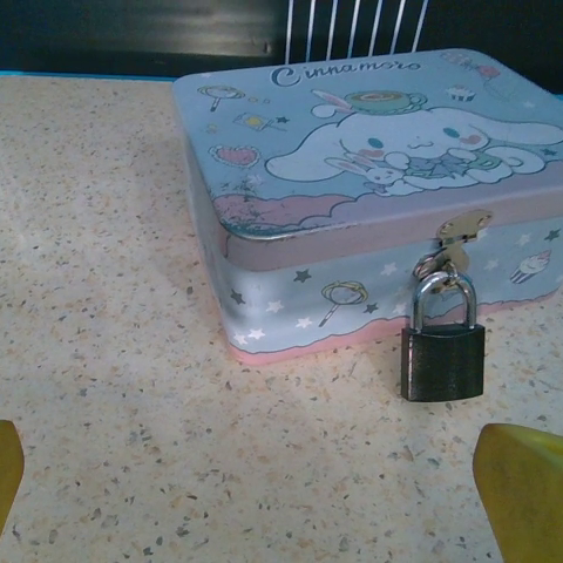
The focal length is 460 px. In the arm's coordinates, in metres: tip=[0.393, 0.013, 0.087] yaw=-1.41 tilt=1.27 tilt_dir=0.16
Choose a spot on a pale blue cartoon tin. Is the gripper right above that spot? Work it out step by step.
Pale blue cartoon tin: at (331, 167)
Spot straight below the gripper: (239, 557)
Offset right in the picture ≈ 0.031 m
Offset up in the picture ≈ 0.109 m
Picture right, in the arm's axes = (cos(yaw), sin(yaw)) = (cos(-1.41), sin(-1.41)) = (0.160, -0.987)
Picture up, in the arm's axes = (-sin(yaw), cos(yaw)) = (0.987, 0.160)
Move = offset right * picture right + offset up * picture up = 0.031 * (0.160, -0.987) + 0.109 * (0.987, 0.160) = (0.113, -0.013) m
New position = tip + move = (0.393, 0.013) + (0.113, -0.013) = (0.506, 0.000) m
Length of the move = sqrt(0.113^2 + (-0.013)^2) = 0.114 m
Lined up (within 0.02 m)? 0.114 >= 0.02, so no
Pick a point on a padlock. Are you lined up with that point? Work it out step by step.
Padlock: at (441, 354)
Spot straight below the gripper: (239, 557)
Offset right in the picture ≈ 0.076 m
Offset up in the picture ≈ 0.065 m
Picture right, in the arm's axes = (cos(yaw), sin(yaw)) = (cos(-1.41), sin(-1.41)) = (0.160, -0.987)
Picture up, in the arm's axes = (-sin(yaw), cos(yaw)) = (0.987, 0.160)
Move = offset right * picture right + offset up * picture up = 0.076 * (0.160, -0.987) + 0.065 * (0.987, 0.160) = (0.076, -0.065) m
New position = tip + move = (0.393, 0.013) + (0.076, -0.065) = (0.469, -0.052) m
Length of the move = sqrt(0.076^2 + (-0.065)^2) = 0.100 m
Lined up (within 0.02 m)? 0.100 >= 0.02, so no
